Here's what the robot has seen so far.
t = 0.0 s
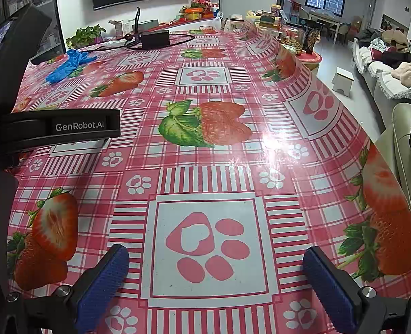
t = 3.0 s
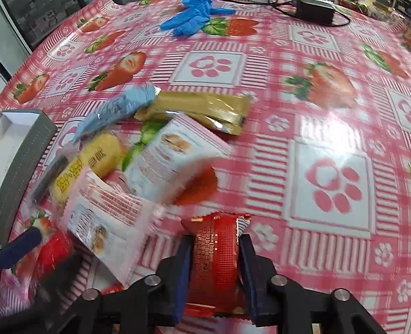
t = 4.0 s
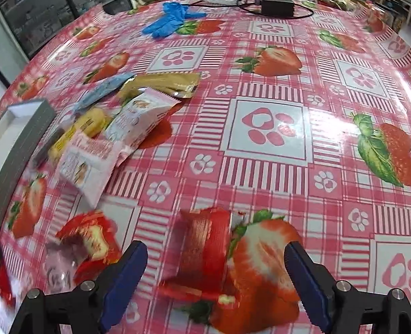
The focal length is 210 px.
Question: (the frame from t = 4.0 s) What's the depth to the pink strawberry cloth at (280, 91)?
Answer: ~19.4 centimetres

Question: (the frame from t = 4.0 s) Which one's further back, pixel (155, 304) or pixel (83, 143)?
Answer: pixel (83, 143)

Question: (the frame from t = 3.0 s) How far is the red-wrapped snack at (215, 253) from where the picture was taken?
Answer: ~9.9 centimetres

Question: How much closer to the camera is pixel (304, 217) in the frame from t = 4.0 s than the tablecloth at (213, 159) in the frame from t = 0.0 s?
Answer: 3.0 centimetres

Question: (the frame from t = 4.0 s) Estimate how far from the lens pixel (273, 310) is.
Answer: ~10.1 centimetres

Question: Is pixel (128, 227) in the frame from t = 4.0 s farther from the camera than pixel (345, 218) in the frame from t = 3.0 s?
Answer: yes

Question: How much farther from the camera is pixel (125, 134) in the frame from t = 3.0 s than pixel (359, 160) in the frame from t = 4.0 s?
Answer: 3.8 centimetres

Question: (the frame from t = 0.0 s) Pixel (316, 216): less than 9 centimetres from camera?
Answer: no

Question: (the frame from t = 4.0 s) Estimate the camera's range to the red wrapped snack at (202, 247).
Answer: ~12.9 centimetres

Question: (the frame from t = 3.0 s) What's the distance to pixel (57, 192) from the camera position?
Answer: ~14.7 centimetres

